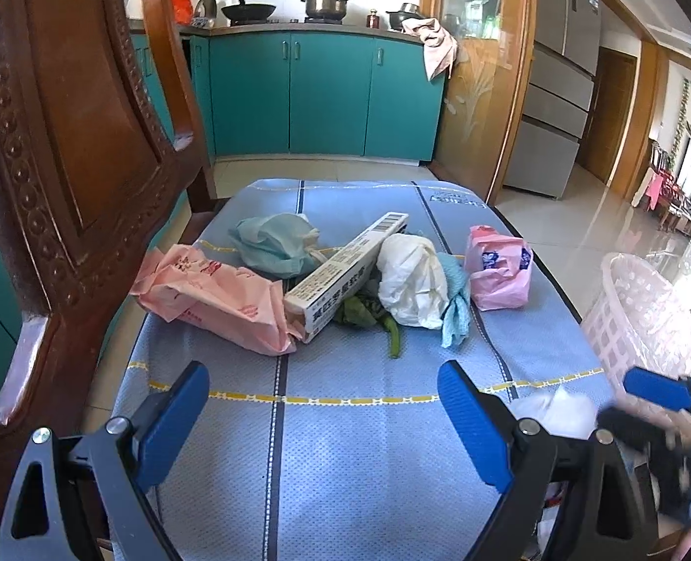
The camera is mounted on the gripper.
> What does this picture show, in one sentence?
It shows black and blue gripper fingers in front of a blue-covered surface scattered with crumpled items and a long box, with a kitchen in the background.
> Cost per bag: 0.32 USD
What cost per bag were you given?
The cost per bag is 0.32 USD.
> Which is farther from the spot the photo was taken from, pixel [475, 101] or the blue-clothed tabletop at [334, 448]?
pixel [475, 101]
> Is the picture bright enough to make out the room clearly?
Yes, it is well lit.
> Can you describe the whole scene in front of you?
A blue-covered surface holds crumpled pink, white and teal wrappers or cloths, a long white box with printed writing, and something green and leafy. A carved dark wooden chair stands on the left and a pale plastic basket is on the right. Behind them are teal kitchen cabinets with cookware on the counter, and a tall grey appliance.
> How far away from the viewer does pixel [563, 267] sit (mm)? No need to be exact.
1153 mm
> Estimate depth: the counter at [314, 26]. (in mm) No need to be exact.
1100 mm
